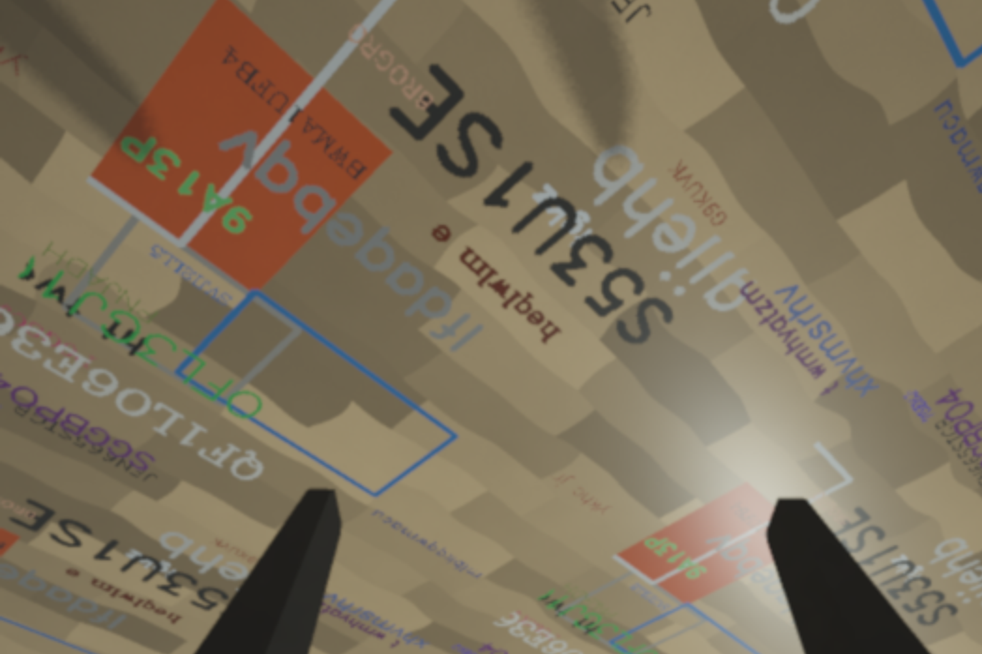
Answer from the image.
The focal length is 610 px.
<question>What side-to-side motion aligns the claw with the spot at pixel 476,325 (millimeters)?</question>
<answer>Left: 21 millimetres</answer>
<question>Which way is the spot at pixel 503,94 from the fingertips, left or right, and how far (millimeters)?</question>
<answer>Left: 12 millimetres</answer>
<question>tcp to the spot at pixel 503,94 along the approach axis, how far
Give it in millimeters.</question>
<answer>Approx. 50 millimetres</answer>
<question>Camera-to-spot at pixel 476,325 range (millimeters)?</question>
<answer>Approx. 173 millimetres</answer>
